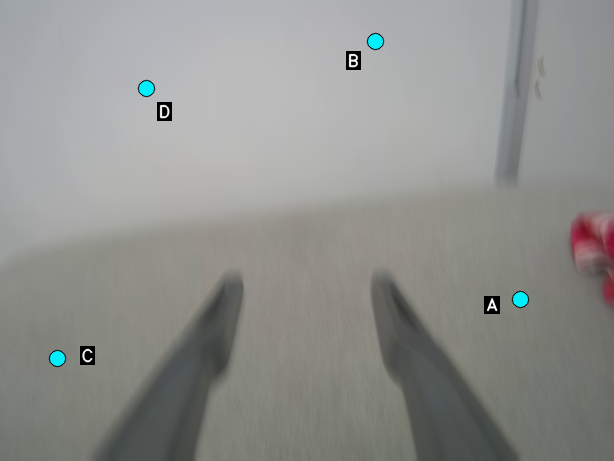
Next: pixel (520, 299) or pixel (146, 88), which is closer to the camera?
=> pixel (520, 299)
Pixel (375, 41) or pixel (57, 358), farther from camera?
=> pixel (375, 41)
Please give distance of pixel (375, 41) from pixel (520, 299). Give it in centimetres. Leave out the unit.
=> 46.3
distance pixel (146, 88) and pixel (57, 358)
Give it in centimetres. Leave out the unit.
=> 49.0
